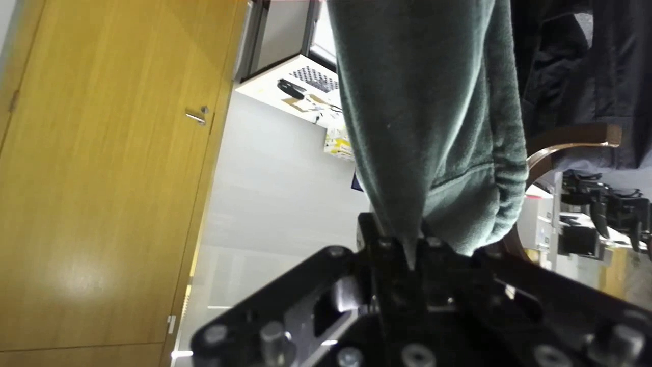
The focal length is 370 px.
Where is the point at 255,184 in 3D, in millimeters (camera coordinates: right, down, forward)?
(-409, -1, 2154)

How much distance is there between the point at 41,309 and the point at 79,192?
0.513 m

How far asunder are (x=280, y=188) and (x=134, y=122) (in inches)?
33.40

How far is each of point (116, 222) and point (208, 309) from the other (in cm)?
63.5

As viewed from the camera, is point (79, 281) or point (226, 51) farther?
point (226, 51)

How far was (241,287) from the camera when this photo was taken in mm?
2059

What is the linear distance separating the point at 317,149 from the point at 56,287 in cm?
152.4

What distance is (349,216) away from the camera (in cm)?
251.6

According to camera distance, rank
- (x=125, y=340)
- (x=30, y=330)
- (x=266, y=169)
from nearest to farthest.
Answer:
1. (x=30, y=330)
2. (x=125, y=340)
3. (x=266, y=169)

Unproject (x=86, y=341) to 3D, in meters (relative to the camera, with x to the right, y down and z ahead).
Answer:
(-1.065, 0.697, 1.658)

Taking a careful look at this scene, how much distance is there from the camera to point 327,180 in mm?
2432

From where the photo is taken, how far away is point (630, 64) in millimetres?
369

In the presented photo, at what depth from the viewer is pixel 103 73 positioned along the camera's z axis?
1.775 meters

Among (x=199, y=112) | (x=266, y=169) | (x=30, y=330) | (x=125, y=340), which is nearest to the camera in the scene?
(x=30, y=330)

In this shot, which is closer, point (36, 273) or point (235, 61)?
point (36, 273)

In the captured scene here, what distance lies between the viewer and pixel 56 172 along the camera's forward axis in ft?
5.386

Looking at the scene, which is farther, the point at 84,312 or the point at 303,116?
the point at 303,116

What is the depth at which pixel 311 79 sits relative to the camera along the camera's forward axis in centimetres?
178.2

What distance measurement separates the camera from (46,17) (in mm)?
1666

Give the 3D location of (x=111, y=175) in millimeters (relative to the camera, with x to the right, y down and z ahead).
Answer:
(-1013, -44, 1760)

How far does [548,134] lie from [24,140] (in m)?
1.952

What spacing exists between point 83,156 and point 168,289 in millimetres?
747

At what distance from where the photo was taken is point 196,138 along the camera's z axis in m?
1.996
